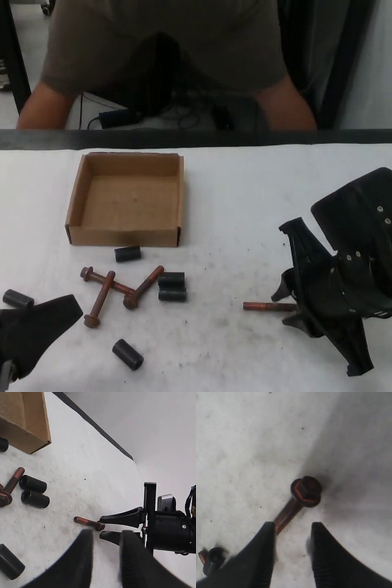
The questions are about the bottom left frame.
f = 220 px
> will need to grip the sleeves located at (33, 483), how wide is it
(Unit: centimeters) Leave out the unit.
1.6
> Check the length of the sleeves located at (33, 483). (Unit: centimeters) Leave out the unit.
3.7
